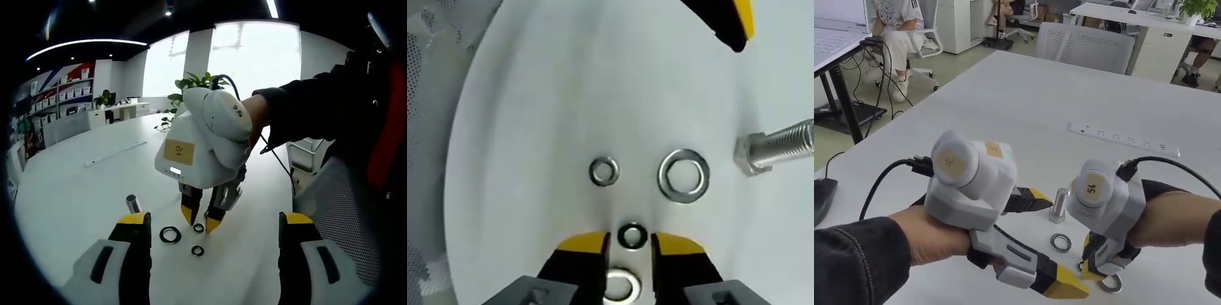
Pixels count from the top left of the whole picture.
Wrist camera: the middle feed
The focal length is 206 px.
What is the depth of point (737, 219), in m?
0.120
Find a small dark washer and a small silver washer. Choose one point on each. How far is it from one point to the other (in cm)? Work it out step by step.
Small dark washer: pixel (634, 234), depth ≈ 12.0 cm
Small silver washer: pixel (604, 171), depth ≈ 12.9 cm
Gap in the image plane ≈ 4.4 cm
Depth gap = 12.9 - 12.0 = 0.9 cm
Straight-line distance = √(gap in the image plane² + depth gap²) = √(4.4² + 0.9²) = 4.5 cm
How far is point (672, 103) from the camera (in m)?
0.136
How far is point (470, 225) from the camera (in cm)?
12.2
